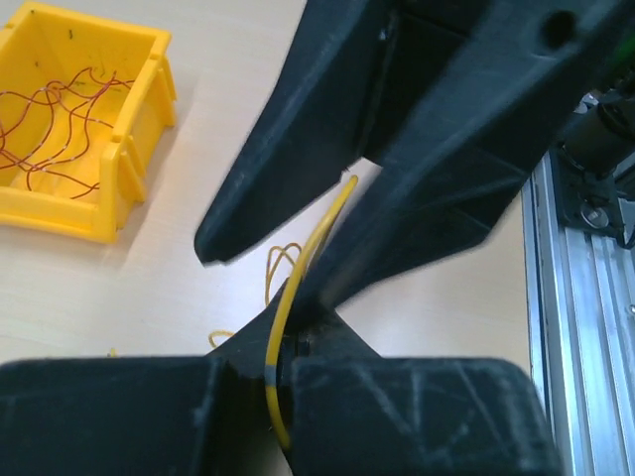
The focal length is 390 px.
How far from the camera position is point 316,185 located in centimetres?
12.0

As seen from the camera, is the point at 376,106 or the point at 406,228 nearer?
the point at 406,228

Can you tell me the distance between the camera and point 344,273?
83 mm

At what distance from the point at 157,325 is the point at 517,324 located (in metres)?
0.30

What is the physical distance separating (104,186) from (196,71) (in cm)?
20.8

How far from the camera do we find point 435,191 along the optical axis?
0.273 feet

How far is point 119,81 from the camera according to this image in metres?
0.36

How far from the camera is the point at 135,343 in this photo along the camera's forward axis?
28.2 centimetres

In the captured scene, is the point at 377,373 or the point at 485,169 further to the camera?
the point at 485,169

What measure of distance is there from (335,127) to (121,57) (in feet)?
1.05

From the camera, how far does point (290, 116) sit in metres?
0.09

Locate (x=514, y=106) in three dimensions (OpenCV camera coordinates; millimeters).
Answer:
(36, -26, 72)

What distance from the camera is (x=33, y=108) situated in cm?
32.8

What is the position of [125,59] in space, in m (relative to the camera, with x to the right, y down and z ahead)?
(-0.173, -0.163, 0.342)

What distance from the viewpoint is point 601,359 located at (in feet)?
1.11

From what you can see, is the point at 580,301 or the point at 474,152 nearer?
the point at 474,152

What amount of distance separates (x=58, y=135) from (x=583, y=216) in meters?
0.52
